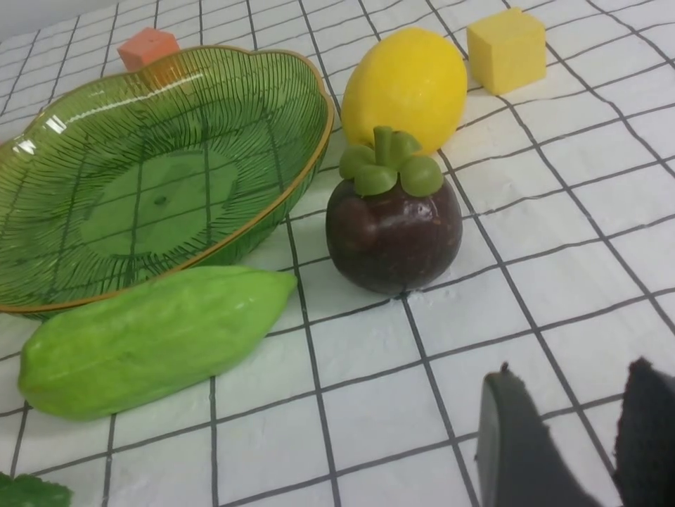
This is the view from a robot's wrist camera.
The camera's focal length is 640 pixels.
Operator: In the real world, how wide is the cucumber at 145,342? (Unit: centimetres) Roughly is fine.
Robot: 5
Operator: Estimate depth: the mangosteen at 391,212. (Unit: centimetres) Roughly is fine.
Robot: 26
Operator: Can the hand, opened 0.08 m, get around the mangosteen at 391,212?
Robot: yes
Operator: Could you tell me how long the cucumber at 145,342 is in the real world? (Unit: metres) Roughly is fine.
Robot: 0.13
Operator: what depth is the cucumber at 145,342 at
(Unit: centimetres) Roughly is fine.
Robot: 27
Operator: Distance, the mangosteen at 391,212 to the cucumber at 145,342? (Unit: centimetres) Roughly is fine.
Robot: 12
